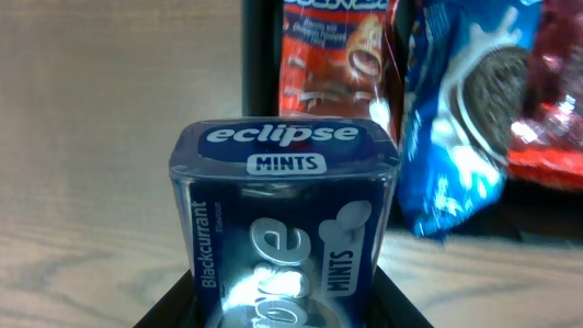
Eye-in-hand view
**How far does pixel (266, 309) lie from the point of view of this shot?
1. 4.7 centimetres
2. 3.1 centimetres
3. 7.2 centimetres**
3

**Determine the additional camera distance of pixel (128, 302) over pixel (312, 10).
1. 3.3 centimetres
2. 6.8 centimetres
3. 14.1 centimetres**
3

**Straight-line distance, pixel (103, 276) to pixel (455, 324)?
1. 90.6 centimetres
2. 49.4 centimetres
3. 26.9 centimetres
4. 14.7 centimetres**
3

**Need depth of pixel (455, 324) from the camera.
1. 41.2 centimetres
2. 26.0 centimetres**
2

